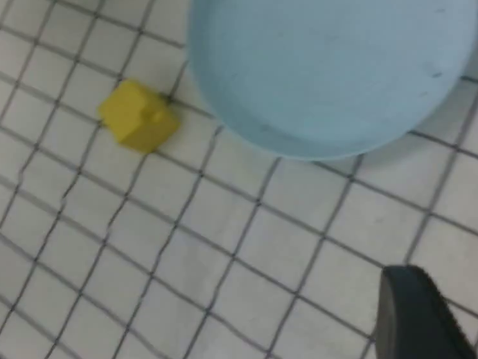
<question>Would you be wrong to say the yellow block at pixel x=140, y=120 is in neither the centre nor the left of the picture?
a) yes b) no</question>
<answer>a</answer>
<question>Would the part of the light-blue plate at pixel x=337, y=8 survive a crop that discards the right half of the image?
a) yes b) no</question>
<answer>b</answer>
